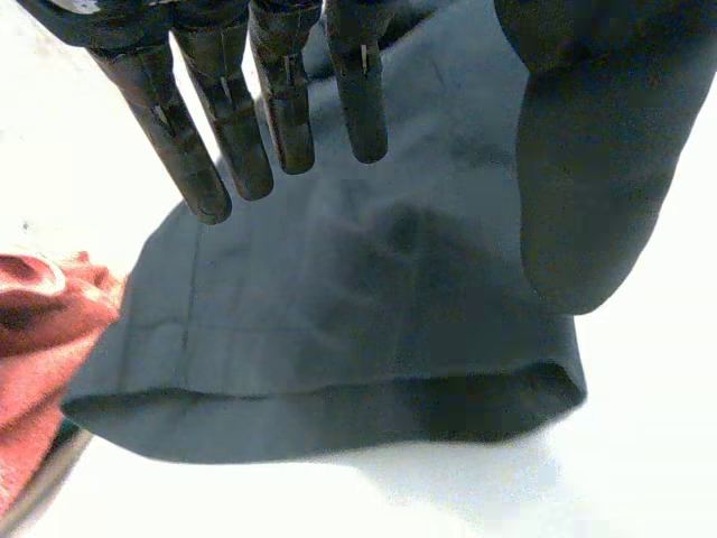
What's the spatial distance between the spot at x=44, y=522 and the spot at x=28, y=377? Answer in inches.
3.1 in

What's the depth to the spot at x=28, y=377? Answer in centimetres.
24.3 cm

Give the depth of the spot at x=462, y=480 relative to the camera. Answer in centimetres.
17.8 cm

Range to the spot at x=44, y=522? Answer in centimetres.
23.5 cm

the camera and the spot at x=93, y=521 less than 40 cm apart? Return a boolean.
true

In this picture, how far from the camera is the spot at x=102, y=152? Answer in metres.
0.653 m

